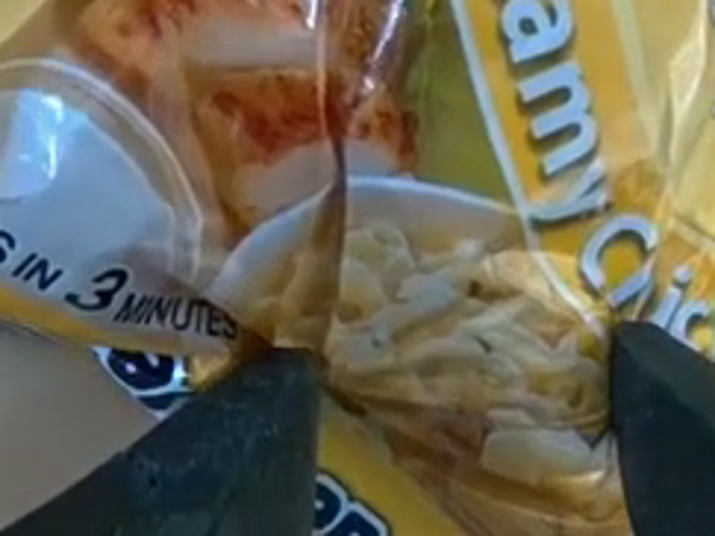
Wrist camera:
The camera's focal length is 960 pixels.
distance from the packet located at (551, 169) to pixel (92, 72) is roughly 4.7 centimetres
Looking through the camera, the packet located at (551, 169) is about 9.8 centimetres away.
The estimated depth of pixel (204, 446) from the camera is 7.7 centimetres.
